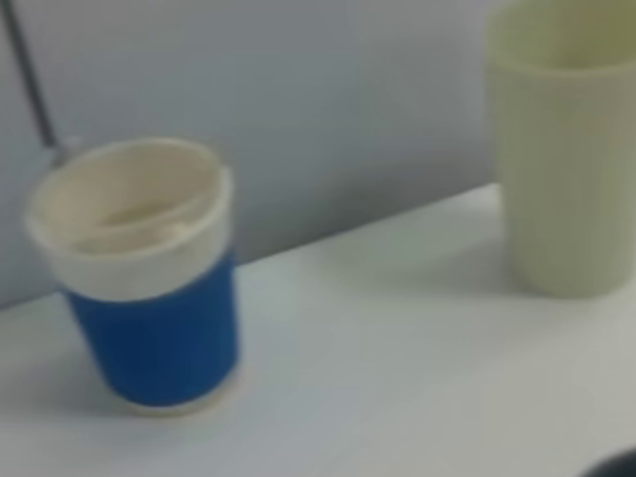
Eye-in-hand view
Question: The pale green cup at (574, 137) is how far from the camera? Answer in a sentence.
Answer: I'd estimate 499 mm.

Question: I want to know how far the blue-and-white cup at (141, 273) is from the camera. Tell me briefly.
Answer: 458 mm.

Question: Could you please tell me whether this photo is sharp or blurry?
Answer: The photo is quite blurry, with soft edges throughout.

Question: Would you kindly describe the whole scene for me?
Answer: Two cups stand on a white surface in front of a plain grey backdrop. The one on the left is white with a blue band, and the one on the right is pale yellow-green and partly cut off by the edge of the photo. A thin dark line runs down the backdrop at the upper left, and a small dark shape shows in the bottom right corner.

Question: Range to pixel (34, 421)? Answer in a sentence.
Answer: The depth is 511 mm.

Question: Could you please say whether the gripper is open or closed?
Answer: It can't be determined from this view.

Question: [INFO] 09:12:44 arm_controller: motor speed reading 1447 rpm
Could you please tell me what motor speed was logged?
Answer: 1447 rpm

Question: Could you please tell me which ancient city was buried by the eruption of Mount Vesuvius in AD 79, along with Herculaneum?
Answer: Pompeii

